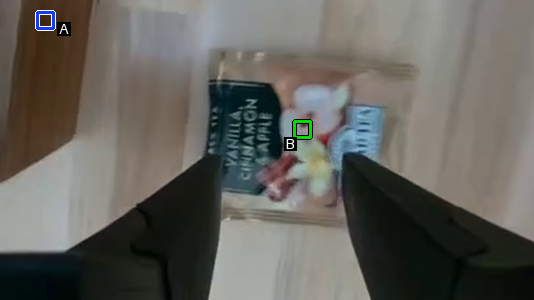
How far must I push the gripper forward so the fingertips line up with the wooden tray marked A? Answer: 3.1 centimetres
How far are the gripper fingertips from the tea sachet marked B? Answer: 5.3 centimetres
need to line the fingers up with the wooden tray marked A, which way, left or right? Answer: Left
